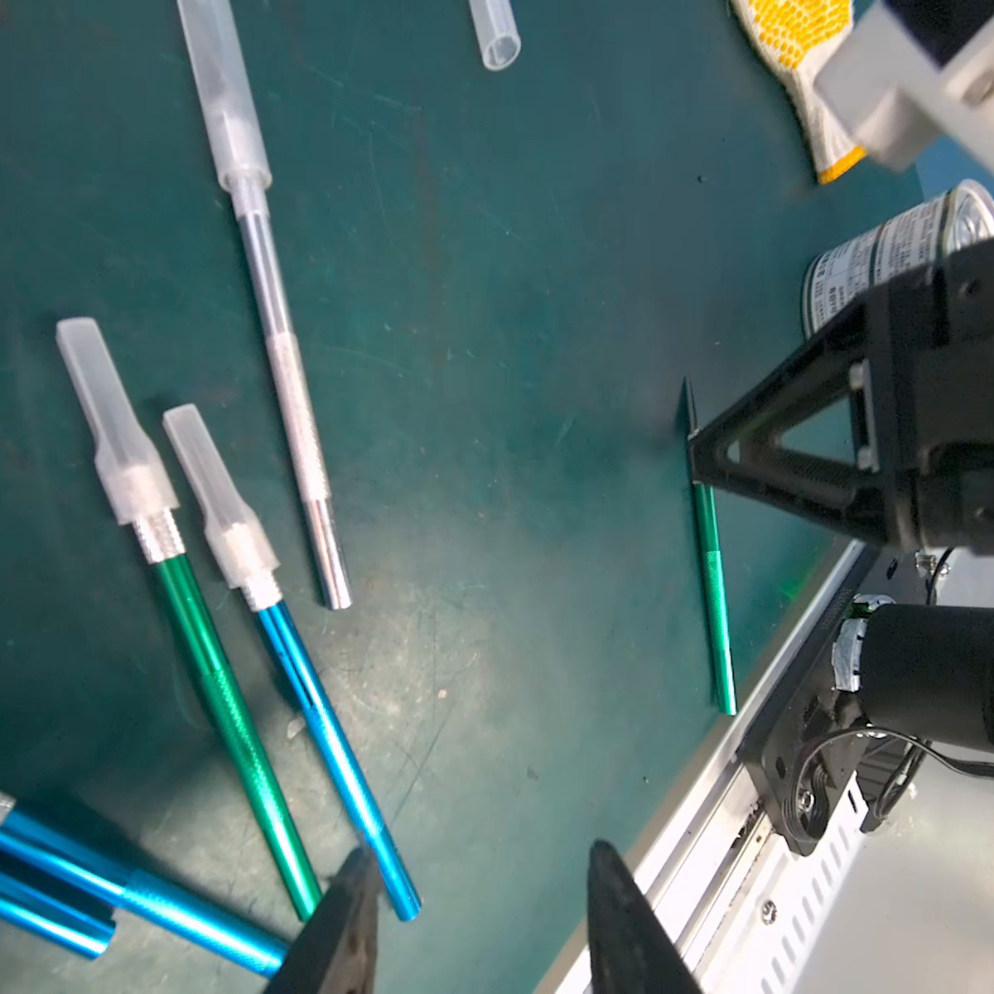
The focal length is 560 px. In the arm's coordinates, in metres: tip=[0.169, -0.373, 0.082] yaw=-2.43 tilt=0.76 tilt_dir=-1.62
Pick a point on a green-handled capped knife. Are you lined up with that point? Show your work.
Green-handled capped knife: pixel (212, 681)
Spot straight below the gripper: (353, 741)
Error right in the image ≈ -0.034 m
Error up in the image ≈ 0.019 m
Image right, in the arm's axes = (cos(yaw), sin(yaw)) = (cos(-2.43), sin(-2.43)) = (-0.757, -0.653)
Image up, in the arm's axes = (-sin(yaw), cos(yaw)) = (0.653, -0.757)
Move = error right × image right + error up × image up = -0.034 × (-0.757, -0.653) + 0.019 × (0.653, -0.757) = (0.038, 0.008) m
New position = tip + move = (0.169, -0.373) + (0.038, 0.008) = (0.207, -0.365) m
Distance to move = √(0.038² + 0.008²) = 0.039 m
Lined up (within 0.02 m)? 0.039 ≥ 0.02, so no
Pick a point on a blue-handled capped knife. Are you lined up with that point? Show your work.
Blue-handled capped knife: pixel (324, 739)
Spot straight below the gripper: (353, 741)
Error right in the image ≈ -0.008 m
Error up in the image ≈ 0.002 m
Image right, in the arm's axes = (cos(yaw), sin(yaw)) = (cos(-2.43), sin(-2.43)) = (-0.757, -0.653)
Image up, in the arm's axes = (-sin(yaw), cos(yaw)) = (0.653, -0.757)
Move = error right × image right + error up × image up = -0.008 × (-0.757, -0.653) + 0.002 × (0.653, -0.757) = (0.007, 0.004) m
New position = tip + move = (0.169, -0.373) + (0.007, 0.004) = (0.176, -0.369) m
Distance to move = √(0.007² + 0.004²) = 0.008 m
Lined up (within 0.02 m)? 0.008 < 0.02, so yes
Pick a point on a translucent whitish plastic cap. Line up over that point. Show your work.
Translucent whitish plastic cap: pixel (117, 432)
Spot straight below the gripper: (353, 741)
Error right in the image ≈ -0.055 m
Error up in the image ≈ 0.071 m
Image right, in the arm's axes = (cos(yaw), sin(yaw)) = (cos(-2.43), sin(-2.43)) = (-0.757, -0.653)
Image up, in the arm's axes = (-sin(yaw), cos(yaw)) = (0.653, -0.757)
Move = error right × image right + error up × image up = -0.055 × (-0.757, -0.653) + 0.071 × (0.653, -0.757) = (0.088, -0.018) m
New position = tip + move = (0.169, -0.373) + (0.088, -0.018) = (0.257, -0.391) m
Distance to move = √(0.088² + (-0.018)²) = 0.090 m
Lined up before the move (within 0.02 m)? 0.090 ≥ 0.02, so no
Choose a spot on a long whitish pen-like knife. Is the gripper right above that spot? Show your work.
Long whitish pen-like knife: pixel (270, 300)
Spot straight below the gripper: (353, 741)
Error right in the image ≈ -0.023 m
Error up in the image ≈ 0.106 m
Image right, in the arm's axes = (cos(yaw), sin(yaw)) = (cos(-2.43), sin(-2.43)) = (-0.757, -0.653)
Image up, in the arm's axes = (-sin(yaw), cos(yaw)) = (0.653, -0.757)
Move = error right × image right + error up × image up = -0.023 × (-0.757, -0.653) + 0.106 × (0.653, -0.757) = (0.087, -0.065) m
New position = tip + move = (0.169, -0.373) + (0.087, -0.065) = (0.256, -0.438) m
Distance to move = √(0.087² + (-0.065)²) = 0.109 m
Lined up (within 0.02 m)? 0.109 ≥ 0.02, so no
